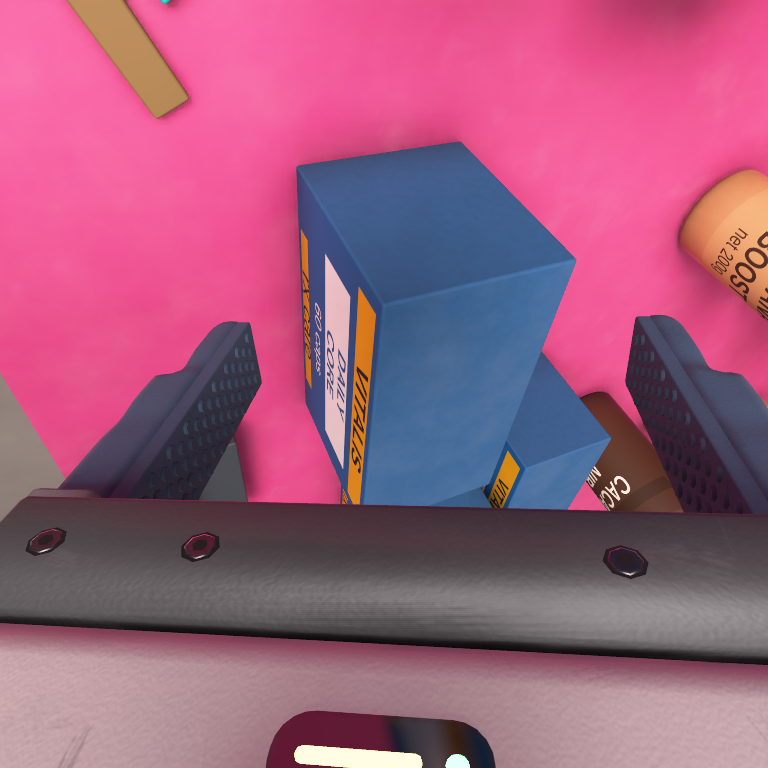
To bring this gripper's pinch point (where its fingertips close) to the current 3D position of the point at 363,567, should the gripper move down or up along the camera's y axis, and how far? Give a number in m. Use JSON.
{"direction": "down", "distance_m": 0.030}

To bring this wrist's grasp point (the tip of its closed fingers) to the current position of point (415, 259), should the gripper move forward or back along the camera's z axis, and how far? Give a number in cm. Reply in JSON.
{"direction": "forward", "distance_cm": 16.1}

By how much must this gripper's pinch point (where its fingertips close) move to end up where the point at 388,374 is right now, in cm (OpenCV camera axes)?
(-1.2, 0.3, 17.8)

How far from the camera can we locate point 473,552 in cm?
7.0

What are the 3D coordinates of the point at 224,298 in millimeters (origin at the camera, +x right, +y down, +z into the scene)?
(-115, -62, 433)

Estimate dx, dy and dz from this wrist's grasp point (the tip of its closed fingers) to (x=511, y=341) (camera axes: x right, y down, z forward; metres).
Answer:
(0.064, -0.017, 0.205)

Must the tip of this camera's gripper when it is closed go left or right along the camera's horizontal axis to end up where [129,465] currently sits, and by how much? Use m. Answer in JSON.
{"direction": "left", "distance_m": 0.061}

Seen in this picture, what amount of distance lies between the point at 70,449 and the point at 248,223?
0.242 metres

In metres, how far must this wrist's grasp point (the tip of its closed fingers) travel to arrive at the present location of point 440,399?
0.222

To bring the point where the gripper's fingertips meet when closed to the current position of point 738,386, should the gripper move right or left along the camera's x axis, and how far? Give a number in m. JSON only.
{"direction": "right", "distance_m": 0.056}

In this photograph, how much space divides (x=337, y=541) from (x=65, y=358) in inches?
15.96

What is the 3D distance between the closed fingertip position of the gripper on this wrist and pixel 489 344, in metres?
0.204

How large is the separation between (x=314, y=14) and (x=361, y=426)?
9.40 inches

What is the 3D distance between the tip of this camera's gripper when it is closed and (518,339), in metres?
0.219

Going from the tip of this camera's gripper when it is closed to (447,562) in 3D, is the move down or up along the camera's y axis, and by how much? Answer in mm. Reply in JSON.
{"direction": "down", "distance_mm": 30}

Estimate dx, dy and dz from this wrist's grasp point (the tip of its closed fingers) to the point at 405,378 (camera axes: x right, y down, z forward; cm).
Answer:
(-0.2, 0.6, 18.8)

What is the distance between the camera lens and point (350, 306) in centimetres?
34.9

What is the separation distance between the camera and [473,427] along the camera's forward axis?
42.9 cm

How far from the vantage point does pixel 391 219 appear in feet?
1.139

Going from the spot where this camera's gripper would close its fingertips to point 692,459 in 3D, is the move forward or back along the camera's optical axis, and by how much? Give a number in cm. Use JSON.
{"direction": "back", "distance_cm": 5.1}
